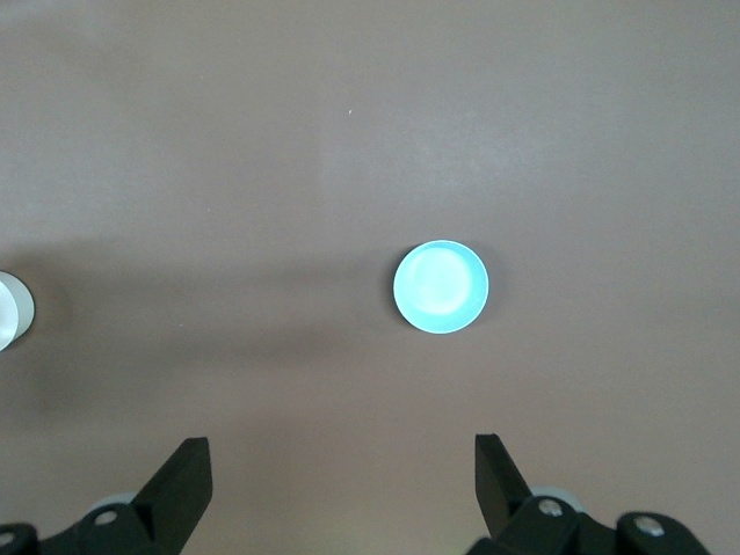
| range to the surface at [528, 517] | 0.10 meters |
| distance from the surface at [528, 517] to the surface at [336, 107] | 0.56 meters |
| camera-to-surface at [568, 480] distance | 0.65 meters |
| the surface at [585, 185] distance from lens | 0.59 meters |
| the surface at [336, 107] distance to camera | 0.58 meters |
| measured depth of the surface at [560, 115] | 0.57 meters |
